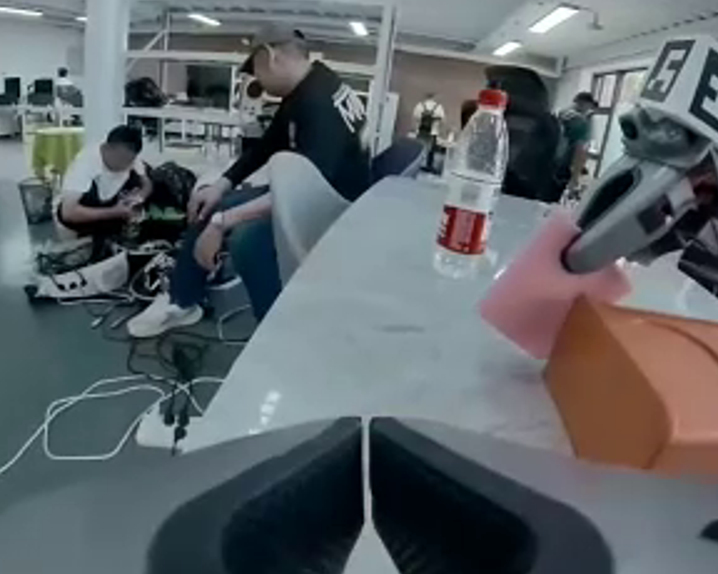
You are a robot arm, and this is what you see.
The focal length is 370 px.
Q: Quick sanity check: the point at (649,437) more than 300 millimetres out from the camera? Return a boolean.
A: false
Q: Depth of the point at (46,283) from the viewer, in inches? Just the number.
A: 53.9
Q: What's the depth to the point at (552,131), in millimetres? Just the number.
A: 1134
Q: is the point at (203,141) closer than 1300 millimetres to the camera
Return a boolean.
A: false
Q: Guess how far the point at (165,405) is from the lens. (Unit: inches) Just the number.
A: 42.6
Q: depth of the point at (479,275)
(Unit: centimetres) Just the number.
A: 47.7
